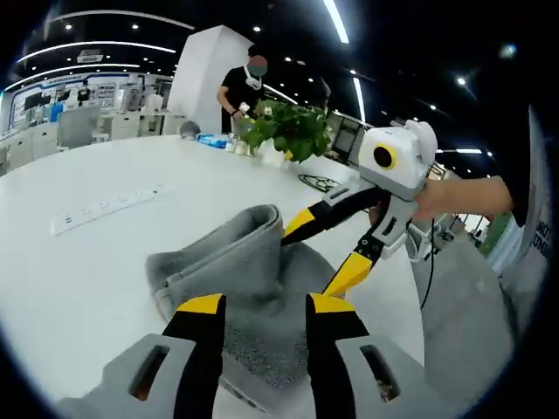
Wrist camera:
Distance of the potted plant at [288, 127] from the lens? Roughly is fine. ~63 cm
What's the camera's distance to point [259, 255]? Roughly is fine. ~18 cm
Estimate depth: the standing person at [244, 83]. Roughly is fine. ~129 cm
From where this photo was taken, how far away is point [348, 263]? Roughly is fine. ~15 cm
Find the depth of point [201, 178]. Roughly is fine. ~46 cm
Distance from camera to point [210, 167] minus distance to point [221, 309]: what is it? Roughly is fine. ~46 cm
